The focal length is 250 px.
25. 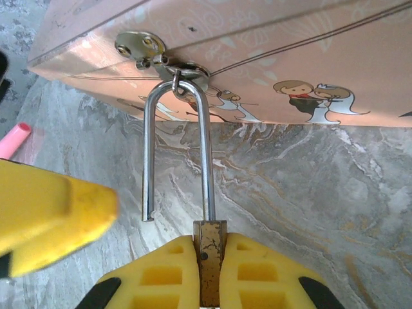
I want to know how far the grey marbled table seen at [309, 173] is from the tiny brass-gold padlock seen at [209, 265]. 6.2 centimeters
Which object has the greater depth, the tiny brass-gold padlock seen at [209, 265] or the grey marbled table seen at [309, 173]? the grey marbled table
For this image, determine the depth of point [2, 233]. 7.2 centimeters
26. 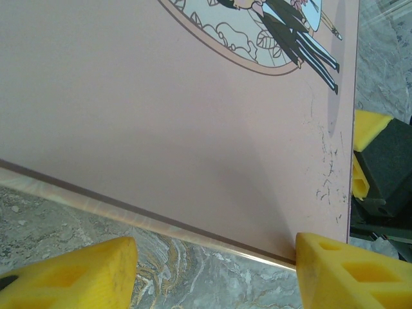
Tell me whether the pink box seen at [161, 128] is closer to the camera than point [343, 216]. yes
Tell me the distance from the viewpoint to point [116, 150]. 6.2 centimeters
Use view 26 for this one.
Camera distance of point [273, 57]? 10.4 centimeters
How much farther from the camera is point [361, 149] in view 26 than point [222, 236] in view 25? 7.7 centimeters
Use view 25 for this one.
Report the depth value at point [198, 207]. 14.5 centimeters
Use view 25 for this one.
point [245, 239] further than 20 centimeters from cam no
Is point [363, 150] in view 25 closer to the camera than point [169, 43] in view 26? no
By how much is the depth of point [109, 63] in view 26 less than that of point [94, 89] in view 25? 8.9 centimeters
